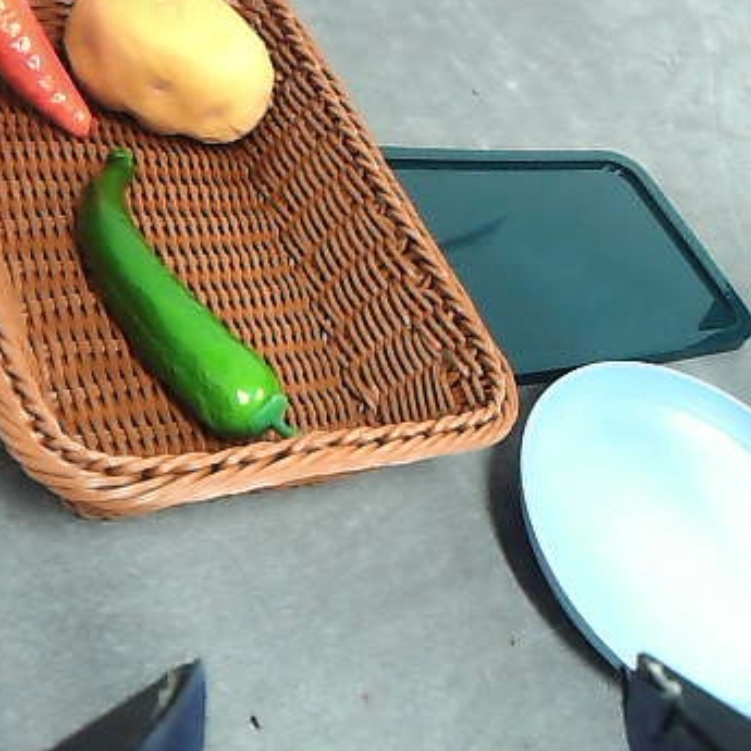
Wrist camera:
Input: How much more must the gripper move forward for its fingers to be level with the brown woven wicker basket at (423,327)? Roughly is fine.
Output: Roughly 29 cm ahead of the tips.
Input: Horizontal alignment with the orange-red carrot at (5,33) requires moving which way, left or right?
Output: Pretty sure it's left.
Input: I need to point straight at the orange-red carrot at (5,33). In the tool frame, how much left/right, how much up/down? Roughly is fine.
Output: Move 17 cm to the left and 10 cm up.
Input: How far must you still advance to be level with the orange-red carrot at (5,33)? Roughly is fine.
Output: Looks like 32 cm.
